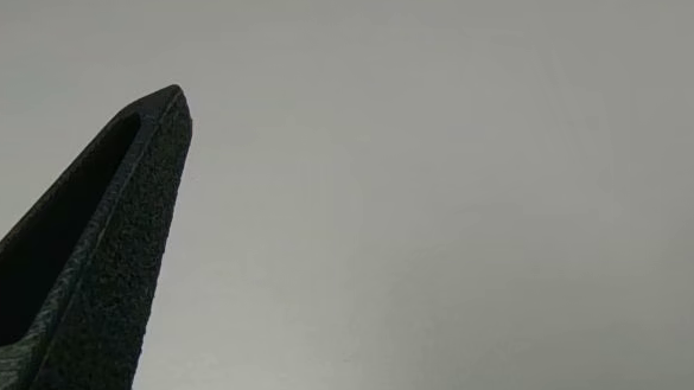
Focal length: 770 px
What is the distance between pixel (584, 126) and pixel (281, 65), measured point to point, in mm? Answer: 136 millimeters
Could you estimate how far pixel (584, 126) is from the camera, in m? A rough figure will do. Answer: 0.29 meters
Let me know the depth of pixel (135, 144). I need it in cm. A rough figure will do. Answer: 11 centimeters
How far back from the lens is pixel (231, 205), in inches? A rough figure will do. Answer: 12 inches
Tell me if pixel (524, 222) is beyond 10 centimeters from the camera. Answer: Yes
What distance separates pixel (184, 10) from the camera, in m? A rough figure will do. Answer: 0.38 meters
